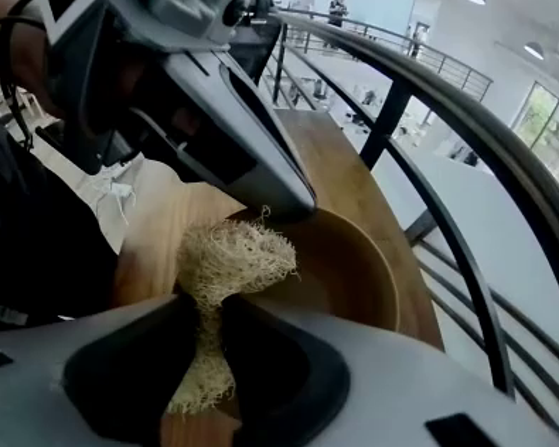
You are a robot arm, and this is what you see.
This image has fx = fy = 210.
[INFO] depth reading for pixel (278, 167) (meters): 0.099
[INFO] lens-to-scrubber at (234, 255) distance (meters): 0.098
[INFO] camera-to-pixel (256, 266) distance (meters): 0.102
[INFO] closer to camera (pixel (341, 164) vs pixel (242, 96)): pixel (242, 96)
